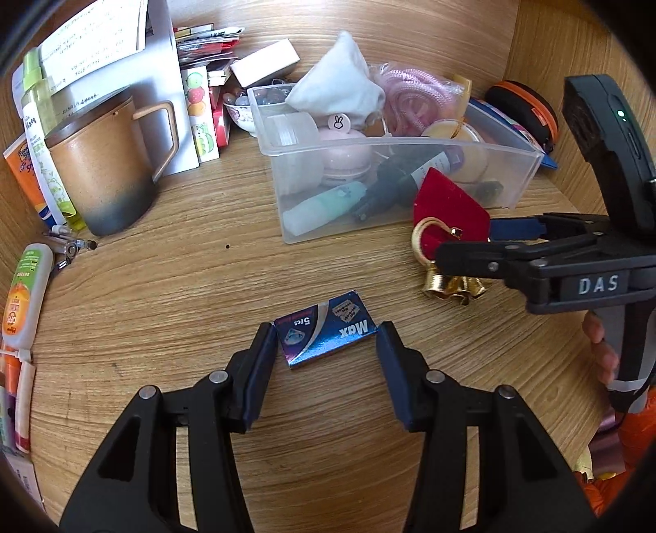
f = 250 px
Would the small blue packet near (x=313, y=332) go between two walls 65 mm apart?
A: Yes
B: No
A: Yes
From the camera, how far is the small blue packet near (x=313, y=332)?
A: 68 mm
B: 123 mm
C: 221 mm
B: 123 mm
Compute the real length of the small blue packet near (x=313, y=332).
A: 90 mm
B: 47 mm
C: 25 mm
B: 47 mm
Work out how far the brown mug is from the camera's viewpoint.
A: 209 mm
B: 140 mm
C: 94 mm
B: 140 mm
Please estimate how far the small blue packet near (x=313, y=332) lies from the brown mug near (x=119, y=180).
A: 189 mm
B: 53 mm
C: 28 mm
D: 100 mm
A: 189 mm
